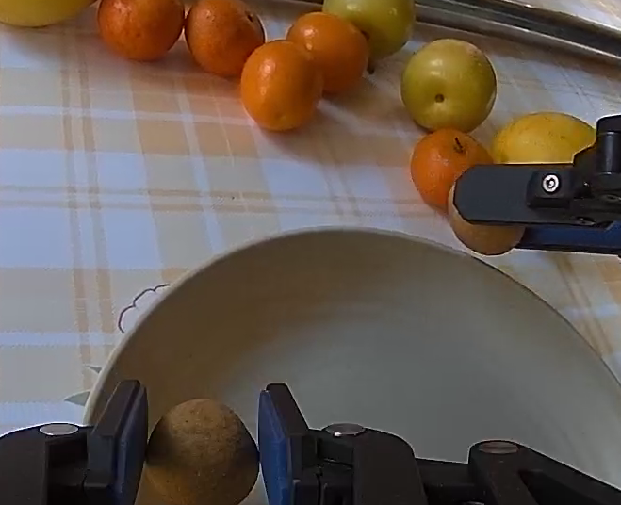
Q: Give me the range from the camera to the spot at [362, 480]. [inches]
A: 3.6 in
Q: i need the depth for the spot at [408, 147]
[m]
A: 0.329 m
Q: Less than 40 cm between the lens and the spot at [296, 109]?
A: Yep
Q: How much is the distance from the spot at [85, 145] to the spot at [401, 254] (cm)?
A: 12.6 cm
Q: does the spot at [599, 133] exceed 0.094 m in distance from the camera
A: Yep
